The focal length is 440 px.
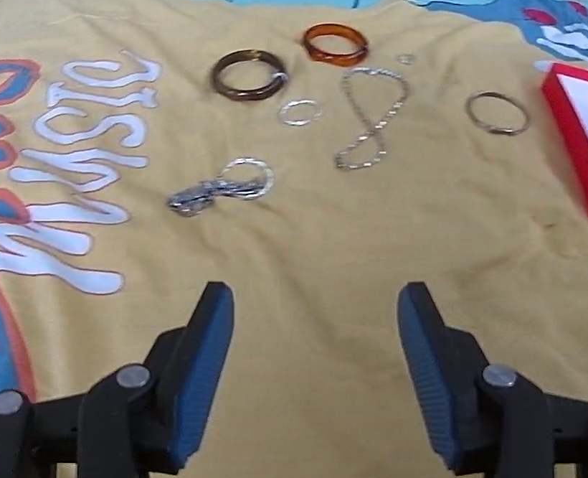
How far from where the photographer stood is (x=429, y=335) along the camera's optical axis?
0.092 m

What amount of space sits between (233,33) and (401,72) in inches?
7.72

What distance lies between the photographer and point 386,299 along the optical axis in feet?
0.928

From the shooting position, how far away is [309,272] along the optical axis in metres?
0.291

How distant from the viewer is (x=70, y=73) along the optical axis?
397mm

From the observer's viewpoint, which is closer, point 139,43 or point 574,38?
point 139,43

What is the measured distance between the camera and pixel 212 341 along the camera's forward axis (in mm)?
96

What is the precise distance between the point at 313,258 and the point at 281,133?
0.436 ft

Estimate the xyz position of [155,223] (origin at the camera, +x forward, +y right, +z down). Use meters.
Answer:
(0.301, -0.098, -0.009)

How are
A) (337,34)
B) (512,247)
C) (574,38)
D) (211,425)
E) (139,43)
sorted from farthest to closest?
(574,38), (337,34), (139,43), (512,247), (211,425)

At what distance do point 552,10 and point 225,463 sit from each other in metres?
0.781

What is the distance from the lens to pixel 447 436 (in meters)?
0.070

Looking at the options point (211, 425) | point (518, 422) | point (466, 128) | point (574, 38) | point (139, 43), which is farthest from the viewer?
point (574, 38)

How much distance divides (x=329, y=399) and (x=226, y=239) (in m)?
0.129

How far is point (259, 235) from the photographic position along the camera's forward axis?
307 mm

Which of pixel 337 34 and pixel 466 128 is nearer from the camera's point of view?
pixel 466 128

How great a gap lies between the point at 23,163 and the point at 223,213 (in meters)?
0.182

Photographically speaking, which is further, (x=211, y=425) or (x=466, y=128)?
(x=466, y=128)

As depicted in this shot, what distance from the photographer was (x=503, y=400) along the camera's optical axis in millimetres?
70

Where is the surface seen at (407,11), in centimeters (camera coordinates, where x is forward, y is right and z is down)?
(51.9, 15.2, -30.2)

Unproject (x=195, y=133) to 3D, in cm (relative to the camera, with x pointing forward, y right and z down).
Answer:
(36.3, -8.5, -8.8)

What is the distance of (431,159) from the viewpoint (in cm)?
36.7

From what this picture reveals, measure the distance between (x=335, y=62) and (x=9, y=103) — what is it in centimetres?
35.0
